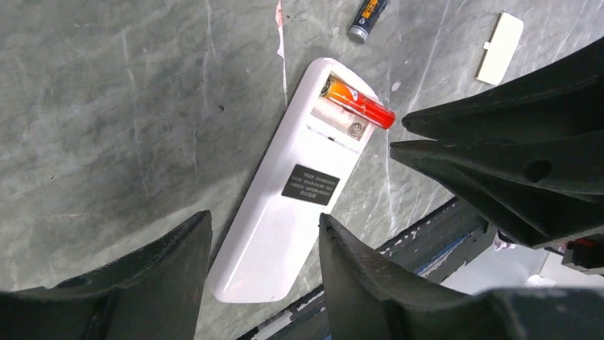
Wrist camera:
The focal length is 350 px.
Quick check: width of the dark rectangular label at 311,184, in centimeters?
1.6 cm.
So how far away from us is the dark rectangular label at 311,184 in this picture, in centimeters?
17.9 cm.
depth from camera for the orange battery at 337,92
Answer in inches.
6.6 in.
